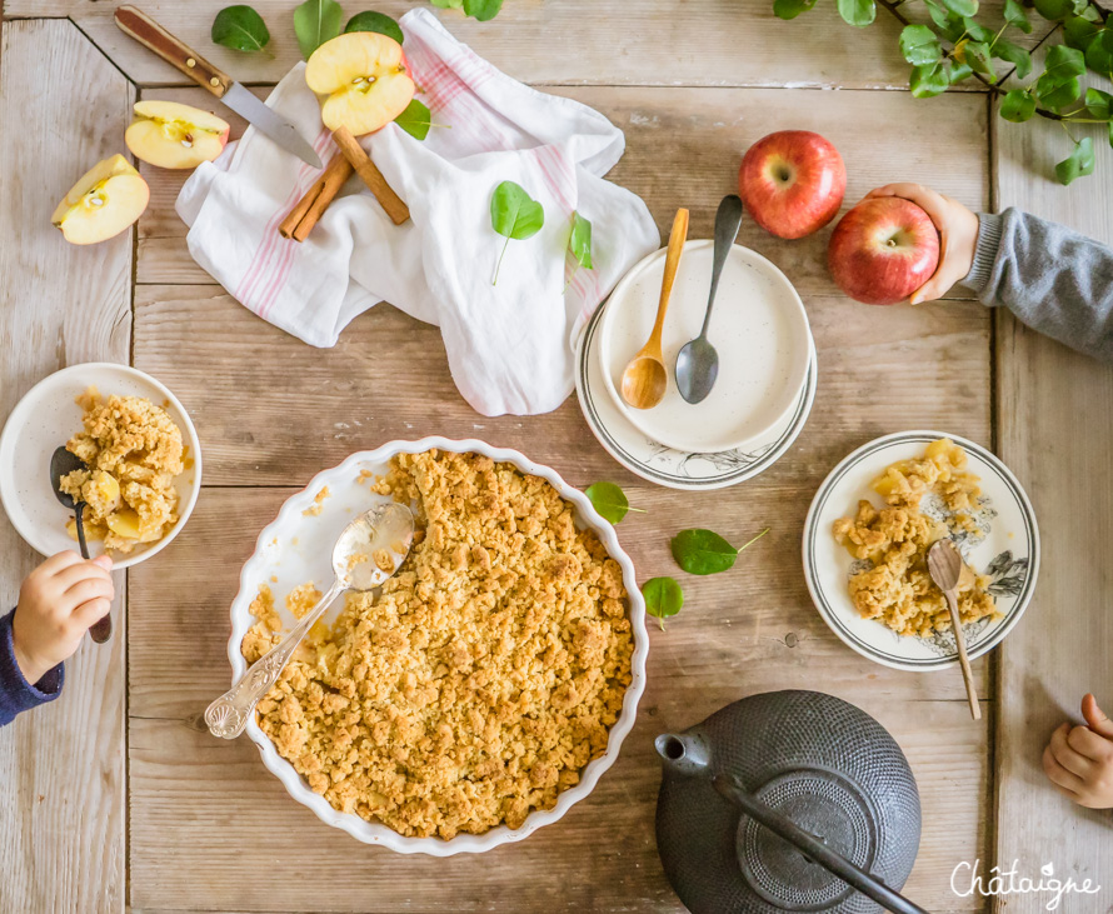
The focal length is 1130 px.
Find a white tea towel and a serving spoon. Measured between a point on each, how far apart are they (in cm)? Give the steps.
White tea towel: at (440, 223), depth ≈ 78.8 cm
Serving spoon: at (348, 577), depth ≈ 77.2 cm
Offset across the image ≈ 25.2 cm
Depth offset = 78.8 - 77.2 = 1.6 cm
Straight-line distance = sqrt(offset across the image^2 + depth offset^2) = sqrt(25.2^2 + 1.6^2) = 25.3 cm
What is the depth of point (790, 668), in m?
0.836
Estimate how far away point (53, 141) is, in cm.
82.6
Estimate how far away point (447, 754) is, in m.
0.770
